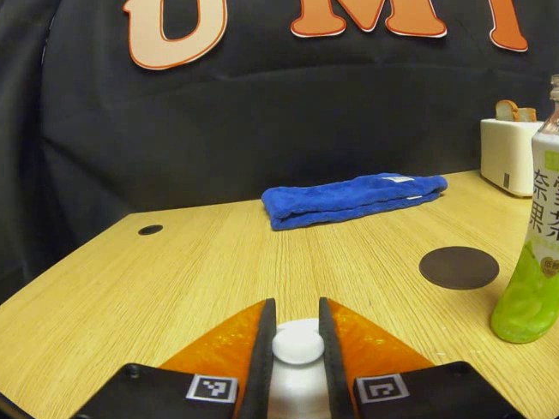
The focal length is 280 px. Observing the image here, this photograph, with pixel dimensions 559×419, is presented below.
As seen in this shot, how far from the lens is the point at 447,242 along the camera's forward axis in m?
0.346

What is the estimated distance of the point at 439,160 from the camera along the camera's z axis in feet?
1.966

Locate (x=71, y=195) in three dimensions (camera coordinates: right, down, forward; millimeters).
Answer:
(-646, -31, 673)

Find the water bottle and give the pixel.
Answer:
(554, 214)

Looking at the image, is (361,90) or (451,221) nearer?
(451,221)

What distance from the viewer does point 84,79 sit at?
0.551 metres

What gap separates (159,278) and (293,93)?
498 millimetres

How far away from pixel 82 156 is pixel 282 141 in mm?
585

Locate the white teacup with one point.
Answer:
(299, 407)

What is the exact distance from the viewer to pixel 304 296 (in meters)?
0.303

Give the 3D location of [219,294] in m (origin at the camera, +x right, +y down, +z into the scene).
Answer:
(-0.076, 0.123, 0.328)

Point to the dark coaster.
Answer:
(459, 267)

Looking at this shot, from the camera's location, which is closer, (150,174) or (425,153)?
(425,153)

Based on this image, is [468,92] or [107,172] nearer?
[468,92]

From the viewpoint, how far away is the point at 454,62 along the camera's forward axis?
18.14 inches

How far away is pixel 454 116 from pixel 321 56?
36.2cm

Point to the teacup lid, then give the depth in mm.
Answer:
(297, 345), 109 mm

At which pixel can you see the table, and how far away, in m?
(172,278), 0.370 m

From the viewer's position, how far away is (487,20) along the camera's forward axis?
0.371 m

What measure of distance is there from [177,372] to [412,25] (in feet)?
2.416

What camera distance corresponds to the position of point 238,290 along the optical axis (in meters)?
0.334

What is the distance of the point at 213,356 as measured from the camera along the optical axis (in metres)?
0.099
